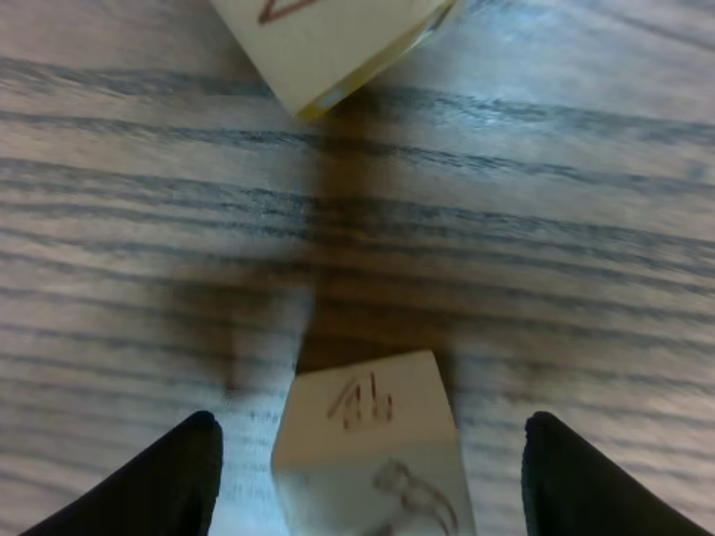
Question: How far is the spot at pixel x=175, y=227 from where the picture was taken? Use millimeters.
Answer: 96 mm.

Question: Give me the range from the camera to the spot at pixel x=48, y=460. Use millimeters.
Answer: 111 mm.

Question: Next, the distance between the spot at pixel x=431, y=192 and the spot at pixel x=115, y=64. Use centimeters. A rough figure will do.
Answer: 6 cm.

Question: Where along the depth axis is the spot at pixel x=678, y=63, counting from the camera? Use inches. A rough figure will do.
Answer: 3 in.

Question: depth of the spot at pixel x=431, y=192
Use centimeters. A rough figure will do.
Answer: 9 cm.

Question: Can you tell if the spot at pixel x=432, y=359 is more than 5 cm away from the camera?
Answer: Yes.

